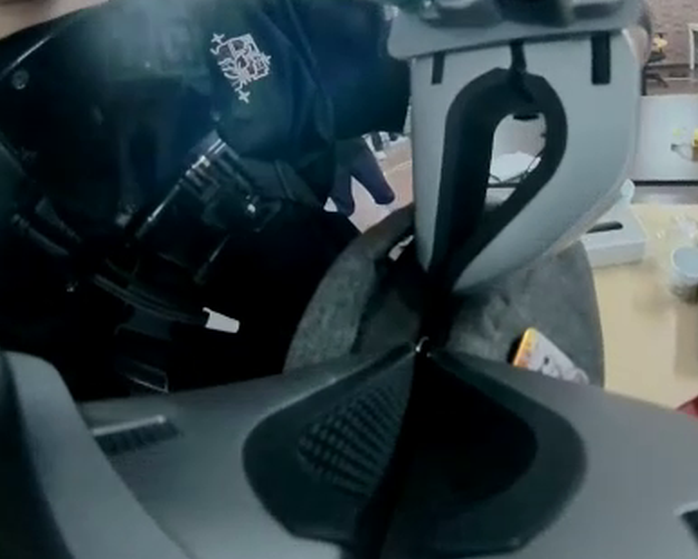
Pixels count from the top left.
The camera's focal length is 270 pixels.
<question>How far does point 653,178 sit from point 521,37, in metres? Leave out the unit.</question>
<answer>0.89</answer>
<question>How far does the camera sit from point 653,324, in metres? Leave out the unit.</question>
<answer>0.31</answer>
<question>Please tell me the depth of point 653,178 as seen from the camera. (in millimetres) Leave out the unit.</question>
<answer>432</answer>
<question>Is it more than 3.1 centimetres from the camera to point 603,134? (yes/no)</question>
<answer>yes</answer>
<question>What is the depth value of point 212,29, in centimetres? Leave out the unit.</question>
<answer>16</answer>
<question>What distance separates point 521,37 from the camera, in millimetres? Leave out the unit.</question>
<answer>64</answer>
